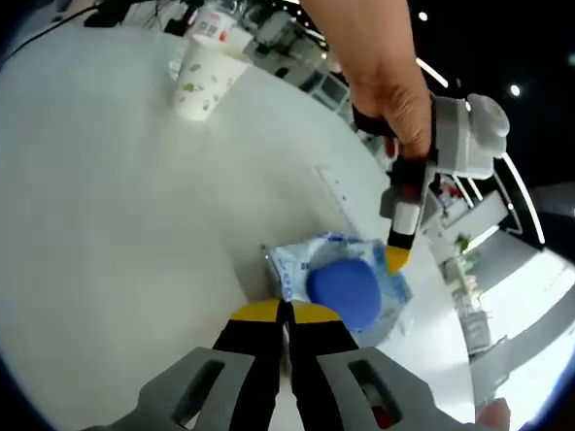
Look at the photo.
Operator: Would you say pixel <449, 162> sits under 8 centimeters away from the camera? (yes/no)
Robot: No
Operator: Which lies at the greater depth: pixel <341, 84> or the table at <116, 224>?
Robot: Pixel <341, 84>
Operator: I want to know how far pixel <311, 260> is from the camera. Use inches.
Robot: About 6.9 inches
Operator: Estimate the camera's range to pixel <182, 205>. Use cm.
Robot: About 13.2 centimeters
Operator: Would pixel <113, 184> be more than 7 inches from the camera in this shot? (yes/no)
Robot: No
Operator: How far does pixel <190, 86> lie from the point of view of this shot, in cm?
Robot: About 15.3 centimeters
